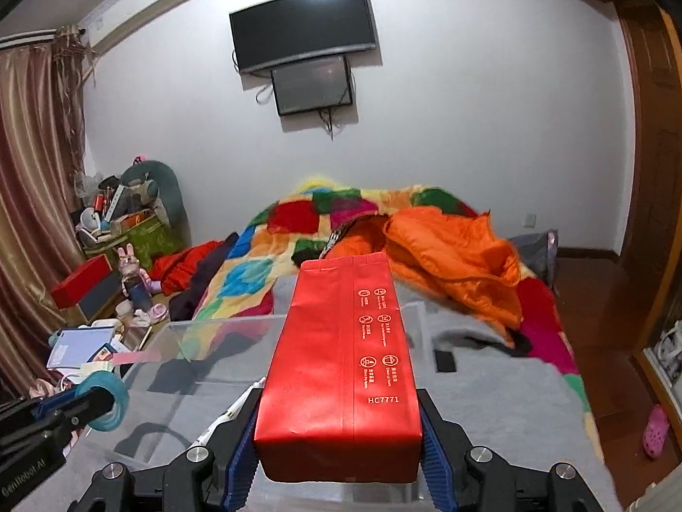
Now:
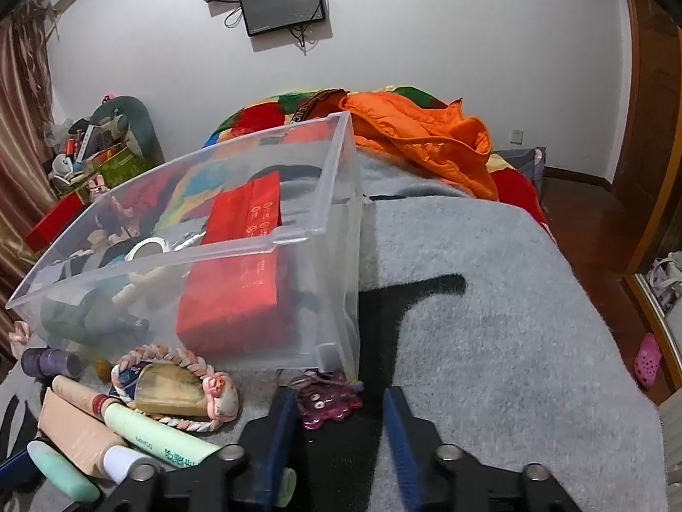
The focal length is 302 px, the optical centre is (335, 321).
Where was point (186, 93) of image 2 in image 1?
[215, 167]
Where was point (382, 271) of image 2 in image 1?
hidden
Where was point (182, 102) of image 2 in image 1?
[211, 176]
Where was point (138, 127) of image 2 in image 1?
[167, 195]
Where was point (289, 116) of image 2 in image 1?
[324, 218]
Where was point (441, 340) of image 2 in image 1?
out of view
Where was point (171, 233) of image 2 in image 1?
[239, 376]
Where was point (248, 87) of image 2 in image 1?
[276, 168]
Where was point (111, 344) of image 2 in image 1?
hidden
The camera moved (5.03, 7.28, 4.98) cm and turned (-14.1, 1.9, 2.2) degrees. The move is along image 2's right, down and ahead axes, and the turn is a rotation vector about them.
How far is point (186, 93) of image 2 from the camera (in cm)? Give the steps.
Same point in image 1: (215, 167)
Lens distortion: too large to triangulate
Depth ~ 120.1 cm
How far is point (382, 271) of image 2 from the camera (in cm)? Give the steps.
Same point in image 1: hidden, so can't triangulate
Depth ~ 16.4 cm
